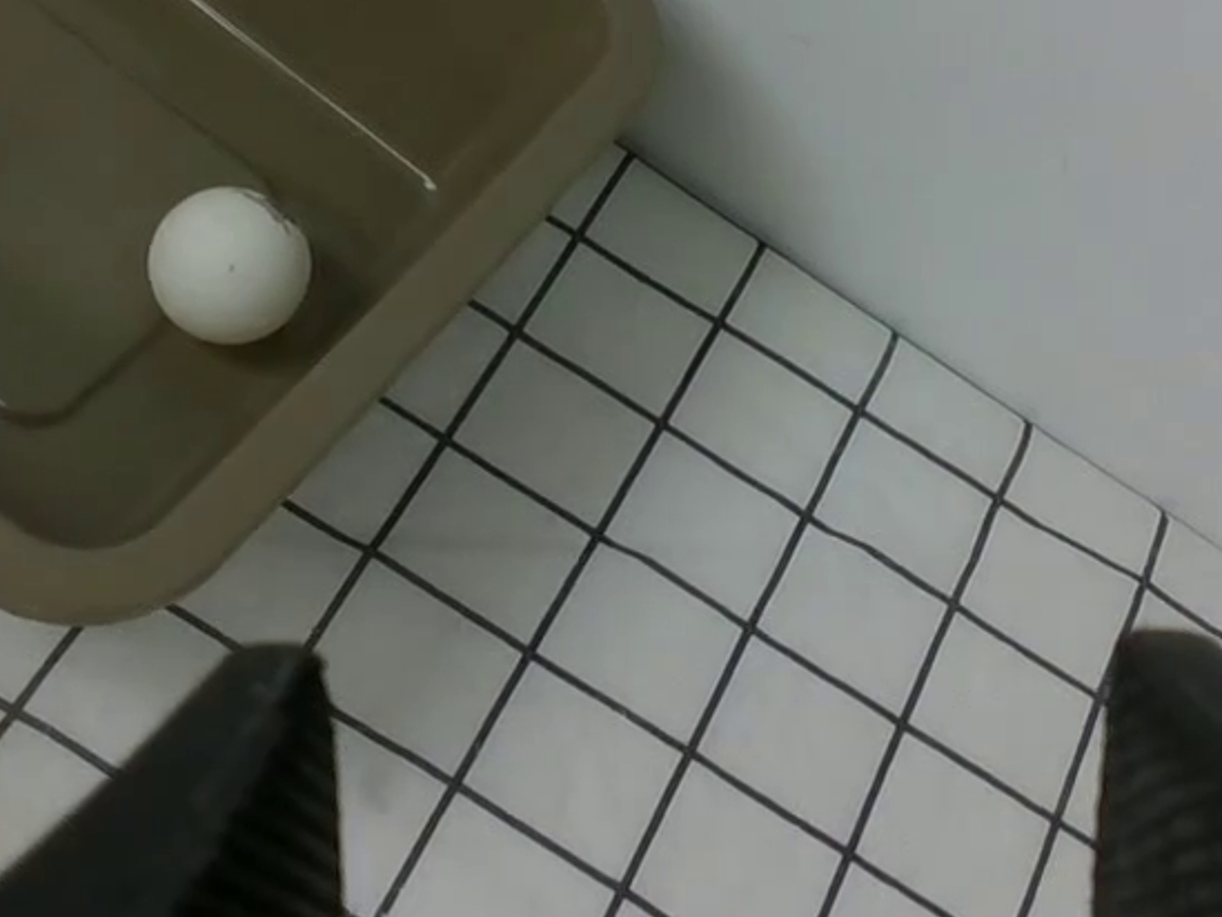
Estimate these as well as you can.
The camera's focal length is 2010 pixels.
Can I get the width of the white ball at <223, 245>?
Answer:
roughly 0.039 meters
please estimate depth for the white ball at <223, 245>
Answer:
roughly 0.495 meters
